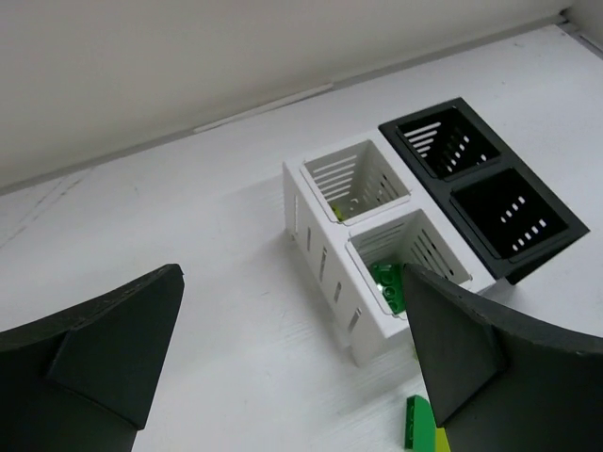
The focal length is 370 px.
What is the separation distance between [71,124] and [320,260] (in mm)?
381

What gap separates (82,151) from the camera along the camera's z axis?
0.517m

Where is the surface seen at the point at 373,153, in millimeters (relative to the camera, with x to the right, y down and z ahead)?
(70, -79, 374)

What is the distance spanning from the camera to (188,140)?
1.766 feet

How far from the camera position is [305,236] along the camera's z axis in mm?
386

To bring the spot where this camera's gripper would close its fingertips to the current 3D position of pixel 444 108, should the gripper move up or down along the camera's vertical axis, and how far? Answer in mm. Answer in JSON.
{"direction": "up", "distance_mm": 147}

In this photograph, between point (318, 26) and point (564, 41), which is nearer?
point (318, 26)

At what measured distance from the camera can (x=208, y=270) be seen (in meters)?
0.438

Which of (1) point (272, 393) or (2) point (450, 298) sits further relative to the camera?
(1) point (272, 393)

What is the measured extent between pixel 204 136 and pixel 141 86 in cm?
10.5

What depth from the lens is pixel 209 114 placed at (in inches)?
22.22

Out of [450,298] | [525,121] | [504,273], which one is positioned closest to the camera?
[450,298]

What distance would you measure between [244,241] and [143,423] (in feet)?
1.130

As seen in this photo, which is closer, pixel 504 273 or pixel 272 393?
pixel 504 273

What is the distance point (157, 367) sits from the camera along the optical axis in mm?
127

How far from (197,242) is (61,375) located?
386 mm

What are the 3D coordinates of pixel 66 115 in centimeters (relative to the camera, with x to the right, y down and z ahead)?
(-30.4, -14.8, 46.7)

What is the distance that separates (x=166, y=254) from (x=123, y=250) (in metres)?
0.054

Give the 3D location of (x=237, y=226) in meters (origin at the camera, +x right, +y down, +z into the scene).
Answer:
(-0.084, -0.006, 0.468)

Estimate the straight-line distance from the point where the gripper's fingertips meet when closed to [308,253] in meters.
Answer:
0.259

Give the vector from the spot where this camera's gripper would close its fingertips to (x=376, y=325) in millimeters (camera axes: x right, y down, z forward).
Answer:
(61, 56, 132)

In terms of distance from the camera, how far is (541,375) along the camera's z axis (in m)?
0.062

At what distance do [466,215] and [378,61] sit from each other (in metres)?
0.411

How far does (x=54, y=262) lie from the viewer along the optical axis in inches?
17.33

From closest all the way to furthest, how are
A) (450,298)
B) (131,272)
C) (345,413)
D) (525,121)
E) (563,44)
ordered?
(450,298) → (345,413) → (131,272) → (525,121) → (563,44)

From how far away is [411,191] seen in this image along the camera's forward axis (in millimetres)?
339

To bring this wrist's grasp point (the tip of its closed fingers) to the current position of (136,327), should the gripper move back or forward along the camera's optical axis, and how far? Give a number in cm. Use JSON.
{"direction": "back", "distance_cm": 3.8}
